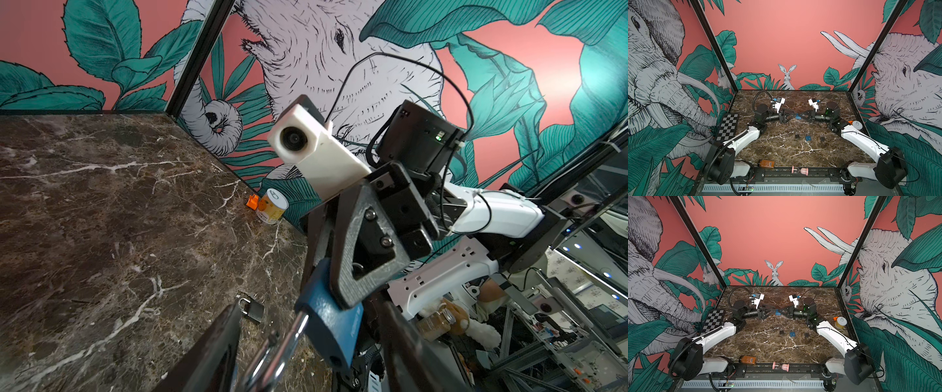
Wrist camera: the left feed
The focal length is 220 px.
Report the depth value at the blue padlock at 327,326. Approx. 100 mm.
How far do the fingertips need to slide left or right to match up with the blue padlock at 327,326? 10 mm to the right.
Seen from my wrist camera, is the blue padlock at 327,326 above or below my line, and how far? 10 mm down.
